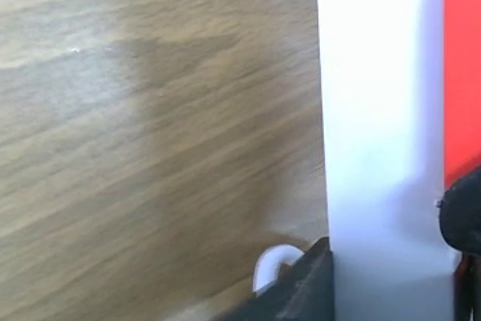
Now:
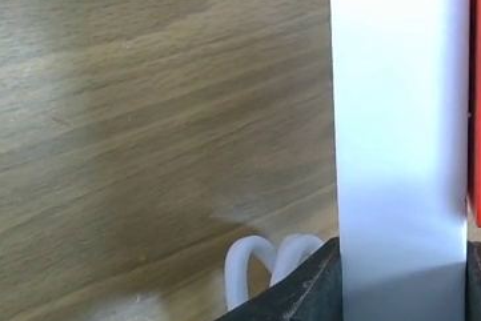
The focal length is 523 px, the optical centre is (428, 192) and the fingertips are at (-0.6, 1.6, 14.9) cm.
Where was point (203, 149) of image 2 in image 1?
[241, 186]
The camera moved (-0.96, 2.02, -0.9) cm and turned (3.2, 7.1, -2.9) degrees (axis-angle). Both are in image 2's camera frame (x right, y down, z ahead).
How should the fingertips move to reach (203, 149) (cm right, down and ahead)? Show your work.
Same point in image 1: (241, 186)
Lens distortion: small
With the camera's turn undone = (241, 186) rotated by (-3.2, -7.1, 2.9) degrees = (164, 204)
Disparity in y = 204 − 149 = 55 px
Pixels from centre = 204 − 192 = 12 px
Depth = (focal length × move down − pixels from centre × move ahead) / disparity = (523 × 2.02 − 12 × (-0.9)) / 55 = (1056.46 − (-10.8)) / 55 = 1067.26 / 55 = 19.4 cm
Right of the camera = (x − centre x) × depth / focal length = (203 − 428) × 19.4 / 523 = -8.3 cm
Down from the camera = (y − centre y) × depth / focal length = (149 − 192) × 19.4 / 523 = -1.6 cm
Offset = (right, down, depth) − fingertips = (-8.3, -1.6, 19.4) − (-0.6, 1.6, 14.9) = (-7.7, -3.2, 4.5) cm
Between the fingers? no
